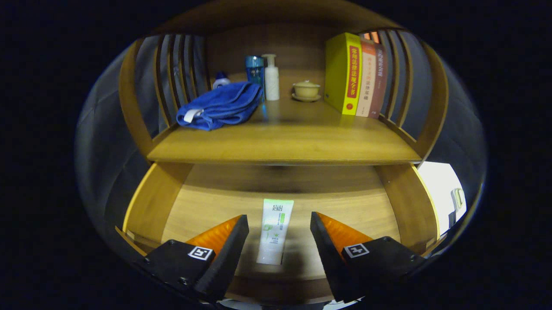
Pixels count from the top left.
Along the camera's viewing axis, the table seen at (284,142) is 21.2cm out.
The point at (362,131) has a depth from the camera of 24.5cm.
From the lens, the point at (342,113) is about 32.1cm away.
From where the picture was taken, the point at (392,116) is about 25.8cm away.
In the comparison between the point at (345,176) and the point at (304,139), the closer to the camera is the point at (304,139).
